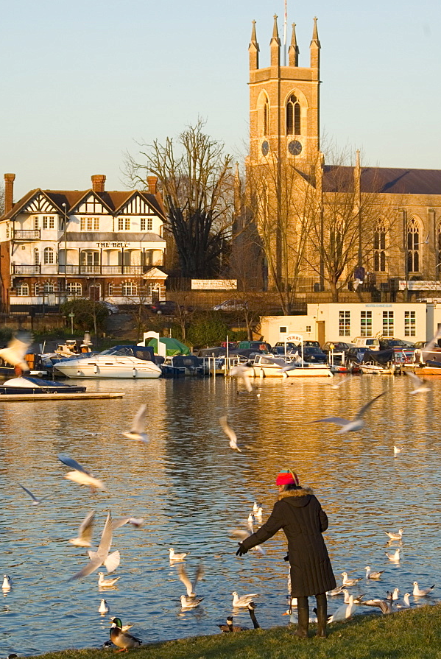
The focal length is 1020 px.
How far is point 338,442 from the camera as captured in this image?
1410 inches

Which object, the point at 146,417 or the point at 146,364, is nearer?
the point at 146,417

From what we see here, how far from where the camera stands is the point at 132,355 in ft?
222

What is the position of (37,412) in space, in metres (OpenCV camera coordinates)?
(-8.04, 3.67, 44.92)

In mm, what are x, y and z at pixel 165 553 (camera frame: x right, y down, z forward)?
(-1018, 4126, 18844)

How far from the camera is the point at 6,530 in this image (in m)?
20.7

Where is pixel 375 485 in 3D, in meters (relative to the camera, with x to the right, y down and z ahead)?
(3.93, 3.95, 25.91)

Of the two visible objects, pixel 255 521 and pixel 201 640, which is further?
pixel 255 521

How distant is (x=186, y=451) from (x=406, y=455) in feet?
22.8

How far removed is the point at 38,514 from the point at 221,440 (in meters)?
14.2

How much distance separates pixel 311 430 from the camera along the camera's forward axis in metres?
38.5

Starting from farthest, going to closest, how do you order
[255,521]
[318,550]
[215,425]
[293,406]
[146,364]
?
[146,364] → [293,406] → [215,425] → [255,521] → [318,550]

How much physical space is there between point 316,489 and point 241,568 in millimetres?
7622

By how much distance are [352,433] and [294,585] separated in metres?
27.7

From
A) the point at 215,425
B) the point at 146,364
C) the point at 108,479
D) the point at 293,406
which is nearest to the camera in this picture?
the point at 108,479

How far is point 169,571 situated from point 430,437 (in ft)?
68.8

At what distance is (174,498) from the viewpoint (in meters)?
24.3

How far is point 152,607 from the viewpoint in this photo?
1554 centimetres

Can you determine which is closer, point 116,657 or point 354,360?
point 116,657

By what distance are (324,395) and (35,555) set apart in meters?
37.3

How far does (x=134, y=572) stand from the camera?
57.8 feet

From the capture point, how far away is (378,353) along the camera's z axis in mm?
74098

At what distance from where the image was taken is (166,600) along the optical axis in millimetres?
15947
